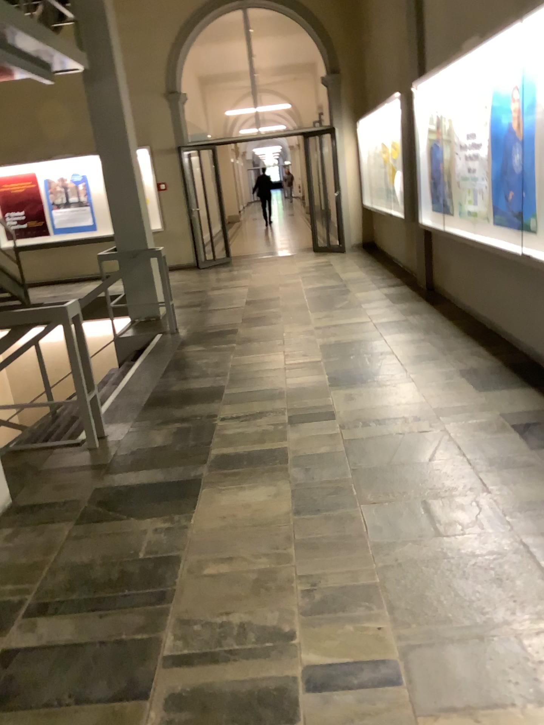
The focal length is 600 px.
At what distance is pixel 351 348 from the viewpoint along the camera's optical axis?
4973 millimetres

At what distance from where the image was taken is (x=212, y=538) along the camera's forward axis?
2.60 m

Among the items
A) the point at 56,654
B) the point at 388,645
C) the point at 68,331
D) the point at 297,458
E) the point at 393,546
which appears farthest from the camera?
the point at 68,331

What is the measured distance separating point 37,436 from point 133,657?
93.2 inches

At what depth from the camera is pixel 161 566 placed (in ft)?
8.00

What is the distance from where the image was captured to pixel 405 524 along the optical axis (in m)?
2.52

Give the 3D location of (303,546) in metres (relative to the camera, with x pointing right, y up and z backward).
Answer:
(0.12, -0.76, -2.46)

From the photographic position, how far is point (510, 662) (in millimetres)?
1783

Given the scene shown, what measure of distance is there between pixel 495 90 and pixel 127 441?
3452 mm

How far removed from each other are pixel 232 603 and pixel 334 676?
51cm

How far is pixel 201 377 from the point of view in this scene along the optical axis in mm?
4754

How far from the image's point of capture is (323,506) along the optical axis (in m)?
2.73

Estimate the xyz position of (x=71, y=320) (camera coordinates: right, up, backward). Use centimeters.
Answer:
(-118, 24, -350)

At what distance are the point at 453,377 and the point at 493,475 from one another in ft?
4.68

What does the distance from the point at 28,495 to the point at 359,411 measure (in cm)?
196

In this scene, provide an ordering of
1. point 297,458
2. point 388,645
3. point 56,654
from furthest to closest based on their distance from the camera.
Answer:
1. point 297,458
2. point 56,654
3. point 388,645

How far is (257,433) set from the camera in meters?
3.61

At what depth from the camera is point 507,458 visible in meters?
2.93

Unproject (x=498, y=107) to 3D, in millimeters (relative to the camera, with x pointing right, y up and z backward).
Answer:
(1573, 1763, -4188)

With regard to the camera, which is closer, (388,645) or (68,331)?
(388,645)

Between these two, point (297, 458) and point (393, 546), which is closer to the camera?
point (393, 546)

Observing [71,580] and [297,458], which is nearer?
[71,580]

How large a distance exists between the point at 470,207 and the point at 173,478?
3.33 m
